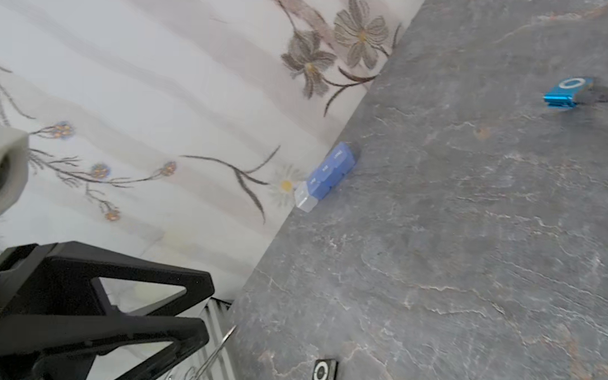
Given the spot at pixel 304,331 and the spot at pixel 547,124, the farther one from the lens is the spot at pixel 304,331.
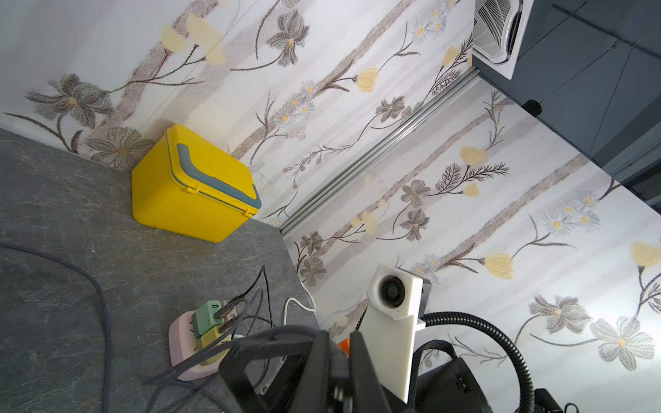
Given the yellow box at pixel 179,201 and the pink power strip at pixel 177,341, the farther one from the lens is the yellow box.
